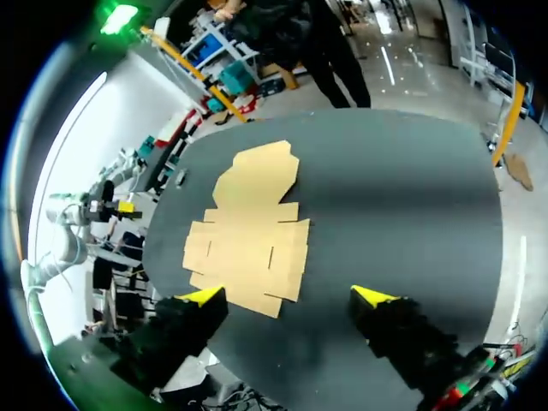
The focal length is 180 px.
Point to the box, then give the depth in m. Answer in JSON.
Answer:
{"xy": [249, 235], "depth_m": 0.375}

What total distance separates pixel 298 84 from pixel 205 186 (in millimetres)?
2293

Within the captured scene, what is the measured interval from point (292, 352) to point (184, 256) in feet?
1.312

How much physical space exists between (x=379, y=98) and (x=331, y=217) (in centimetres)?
174.5

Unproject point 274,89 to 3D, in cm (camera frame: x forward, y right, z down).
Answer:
(202.2, -16.3, -181.6)

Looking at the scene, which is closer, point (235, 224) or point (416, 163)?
point (416, 163)

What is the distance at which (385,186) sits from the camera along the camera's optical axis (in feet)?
0.916

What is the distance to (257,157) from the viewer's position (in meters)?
0.462

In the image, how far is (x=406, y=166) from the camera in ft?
0.887

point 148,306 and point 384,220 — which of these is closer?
point 384,220

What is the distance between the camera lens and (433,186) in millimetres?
234

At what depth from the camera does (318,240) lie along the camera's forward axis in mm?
304

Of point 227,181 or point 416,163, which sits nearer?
point 416,163

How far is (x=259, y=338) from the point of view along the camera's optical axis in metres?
0.282

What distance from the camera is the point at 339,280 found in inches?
10.35

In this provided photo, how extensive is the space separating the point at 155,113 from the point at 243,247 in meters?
3.495

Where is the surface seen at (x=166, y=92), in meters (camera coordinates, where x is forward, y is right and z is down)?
(2.151, -2.250, -2.400)

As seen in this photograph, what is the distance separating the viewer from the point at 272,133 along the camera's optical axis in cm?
48.1
